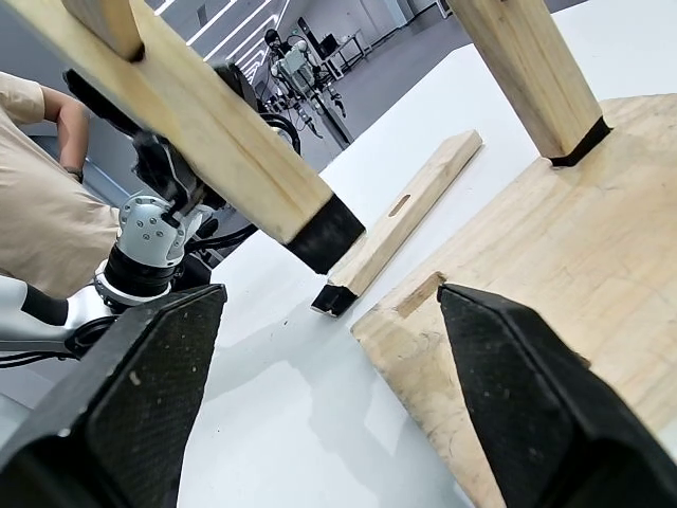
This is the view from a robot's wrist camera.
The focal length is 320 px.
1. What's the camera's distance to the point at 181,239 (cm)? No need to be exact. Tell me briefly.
The range from the camera to the point at 181,239 is 31cm.
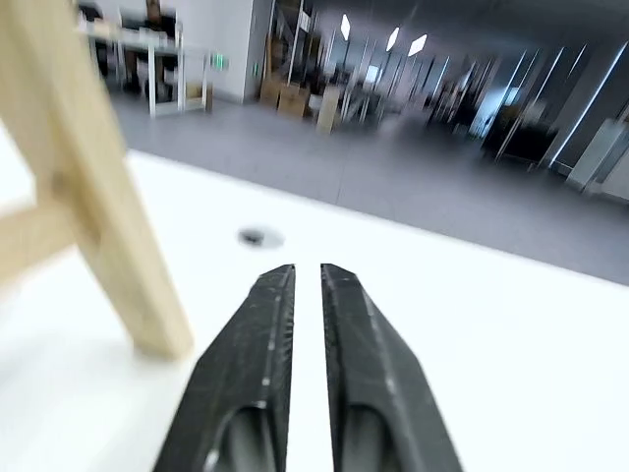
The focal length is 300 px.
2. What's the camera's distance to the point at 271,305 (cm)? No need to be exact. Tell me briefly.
The range from the camera to the point at 271,305 is 7cm.
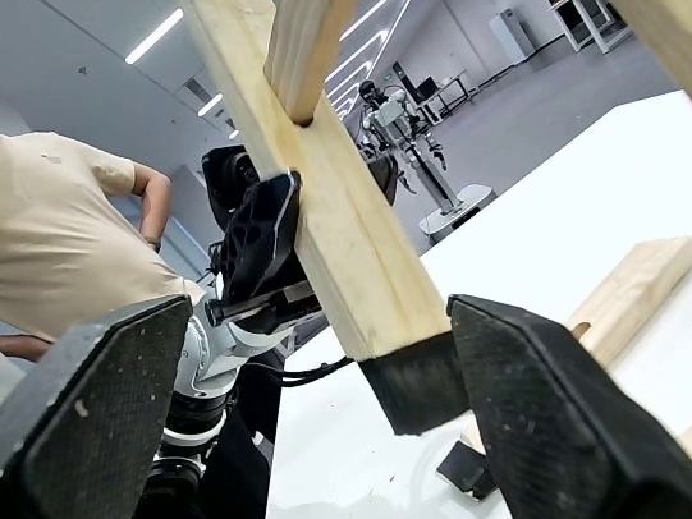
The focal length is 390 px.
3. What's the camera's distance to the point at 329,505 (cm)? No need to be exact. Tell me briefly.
The range from the camera to the point at 329,505 is 31cm.
